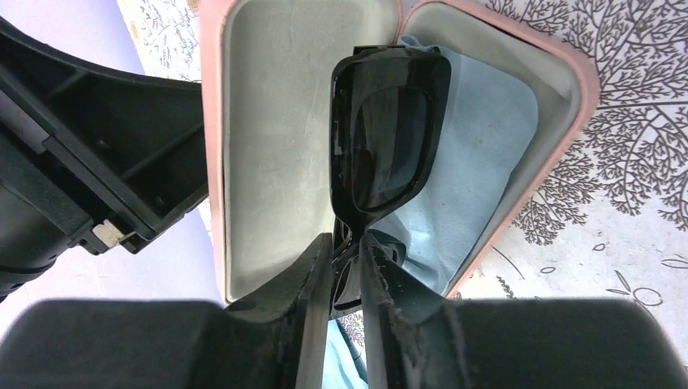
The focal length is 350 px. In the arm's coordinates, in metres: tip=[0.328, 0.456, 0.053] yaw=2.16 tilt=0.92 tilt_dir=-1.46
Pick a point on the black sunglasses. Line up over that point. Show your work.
Black sunglasses: pixel (385, 138)
Spot straight below the gripper: (408, 209)
Gap right in the image ~ 0.014 m, after correcting for the viewing angle (in raw pixels, the point is left of the landing spot)
Gap up in the image ~ 0.047 m
Image right, in the arm's axes = (cos(yaw), sin(yaw)) = (cos(2.16), sin(2.16)) = (-0.556, 0.831)
Image up, in the arm's axes = (-sin(yaw), cos(yaw)) = (-0.831, -0.556)
Move = gap right * image right + gap up * image up = 0.014 * (-0.556, 0.831) + 0.047 * (-0.831, -0.556) = (-0.047, -0.014) m
Target = tip + move = (0.328, 0.456) + (-0.047, -0.014) = (0.281, 0.442) m
Distance to move = sqrt((-0.047)**2 + (-0.014)**2) = 0.049 m
Lined up to begin with (within 0.02 m)? 0.049 >= 0.02, so no
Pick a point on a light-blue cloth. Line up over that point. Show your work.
Light-blue cloth: pixel (488, 138)
Spot straight below the gripper: (408, 209)
Gap right in the image ~ 0.033 m
Gap up in the image ~ 0.044 m
Image right, in the arm's axes = (cos(yaw), sin(yaw)) = (cos(2.16), sin(2.16)) = (-0.556, 0.831)
Image up, in the arm's axes = (-sin(yaw), cos(yaw)) = (-0.831, -0.556)
Move = gap right * image right + gap up * image up = 0.033 * (-0.556, 0.831) + 0.044 * (-0.831, -0.556) = (-0.055, 0.003) m
Target = tip + move = (0.328, 0.456) + (-0.055, 0.003) = (0.273, 0.459) m
Distance to move = sqrt((-0.055)**2 + 0.003**2) = 0.055 m
Lined up to begin with (within 0.02 m)? 0.055 >= 0.02, so no
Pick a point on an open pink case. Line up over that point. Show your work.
Open pink case: pixel (276, 121)
Spot straight below the gripper: (408, 209)
Gap right in the image ~ -0.014 m
Gap up in the image ~ 0.053 m
Image right, in the arm's axes = (cos(yaw), sin(yaw)) = (cos(2.16), sin(2.16)) = (-0.556, 0.831)
Image up, in the arm's axes = (-sin(yaw), cos(yaw)) = (-0.831, -0.556)
Move = gap right * image right + gap up * image up = -0.014 * (-0.556, 0.831) + 0.053 * (-0.831, -0.556) = (-0.036, -0.041) m
Target = tip + move = (0.328, 0.456) + (-0.036, -0.041) = (0.292, 0.415) m
Distance to move = sqrt((-0.036)**2 + (-0.041)**2) = 0.055 m
Lined up to begin with (within 0.02 m)? 0.055 >= 0.02, so no
